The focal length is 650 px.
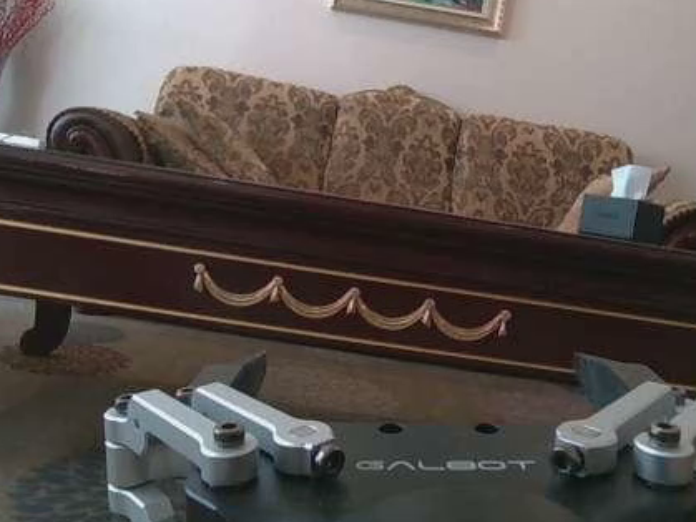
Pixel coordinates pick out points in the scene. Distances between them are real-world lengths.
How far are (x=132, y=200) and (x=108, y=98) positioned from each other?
7.802ft

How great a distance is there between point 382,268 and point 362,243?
0.151 feet

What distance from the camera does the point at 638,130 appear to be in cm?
297.8

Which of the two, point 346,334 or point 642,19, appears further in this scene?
point 642,19

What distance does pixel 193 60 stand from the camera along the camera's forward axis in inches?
119.73

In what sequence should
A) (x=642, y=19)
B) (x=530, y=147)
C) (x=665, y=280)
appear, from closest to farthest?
1. (x=665, y=280)
2. (x=530, y=147)
3. (x=642, y=19)

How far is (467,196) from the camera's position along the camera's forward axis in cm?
269.2

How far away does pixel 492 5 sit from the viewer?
2949mm

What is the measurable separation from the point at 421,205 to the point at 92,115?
125.5cm

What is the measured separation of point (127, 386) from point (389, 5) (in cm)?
217.9

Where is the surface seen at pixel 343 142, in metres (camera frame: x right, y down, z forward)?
(-0.019, -0.507, 2.750)

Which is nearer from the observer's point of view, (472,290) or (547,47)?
(472,290)

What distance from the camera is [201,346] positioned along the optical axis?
200.5 cm

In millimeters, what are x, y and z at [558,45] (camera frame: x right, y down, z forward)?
(1000, -1020, 2961)

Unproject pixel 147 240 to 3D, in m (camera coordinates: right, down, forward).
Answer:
(-0.283, -0.031, 0.941)

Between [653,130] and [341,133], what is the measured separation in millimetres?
1502

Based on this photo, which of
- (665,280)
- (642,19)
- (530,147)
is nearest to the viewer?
(665,280)

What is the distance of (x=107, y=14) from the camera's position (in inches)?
119.54

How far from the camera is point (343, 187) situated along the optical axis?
2.643 meters

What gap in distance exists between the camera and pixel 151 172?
2.914 ft

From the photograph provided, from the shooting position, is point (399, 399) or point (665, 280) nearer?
point (665, 280)

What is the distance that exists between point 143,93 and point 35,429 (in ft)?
7.022

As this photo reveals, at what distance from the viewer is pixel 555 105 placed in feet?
9.798
